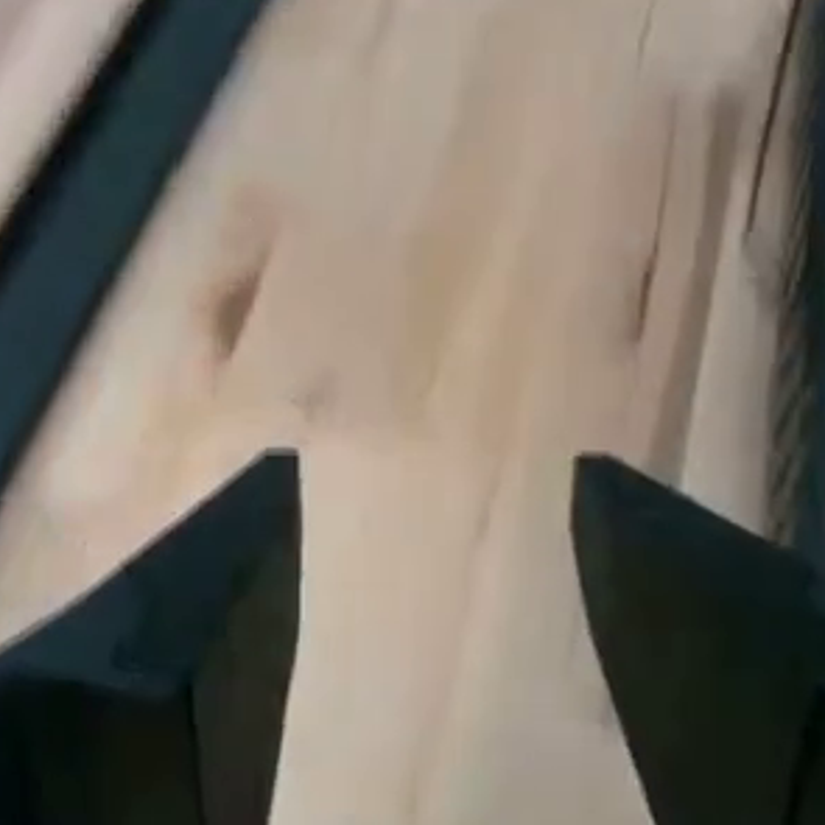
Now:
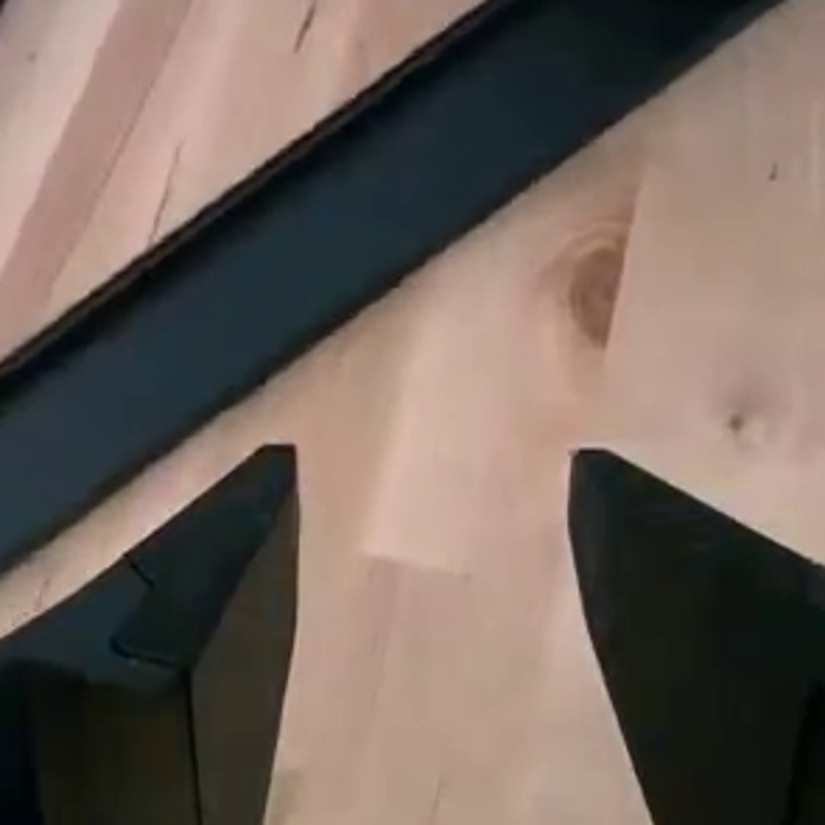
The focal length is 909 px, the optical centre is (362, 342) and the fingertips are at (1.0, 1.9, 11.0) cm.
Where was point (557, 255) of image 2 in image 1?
[208, 288]
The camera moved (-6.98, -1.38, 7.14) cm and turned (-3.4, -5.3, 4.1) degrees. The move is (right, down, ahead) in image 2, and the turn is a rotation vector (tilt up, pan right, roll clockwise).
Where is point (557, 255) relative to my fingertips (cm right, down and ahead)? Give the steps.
Same point in image 1: (208, 288)
Lens distortion: small
Without the rotation = (208, 288) rotated by (3.4, 5.3, -4.1) degrees = (287, 243)
Shift in x = 287 - 557 = -270 px
Pixels from centre = 287 - 362 = -75 px
Depth = (focal length × move right - pixels from centre × move ahead) / shift = (909 × (-6.98) - (-75) × 7.14) / (-270) = (-6344.82 - (-535.5)) / (-270) = -5809.32 / (-270) = 21.5 cm
Right of the camera = (x - centre x) × depth / focal length = (557 - 362) × 21.5 / 909 = 4.6 cm
Down from the camera = (y - centre y) × depth / focal length = (255 - 342) × 21.5 / 909 = -2.1 cm
Offset = (right, down, depth) - fingertips = (4.6, -2.1, 21.5) - (1.0, 1.9, 11.0) = (3.6, -4.0, 10.5) cm
Would closing now pinch that exact spot? no
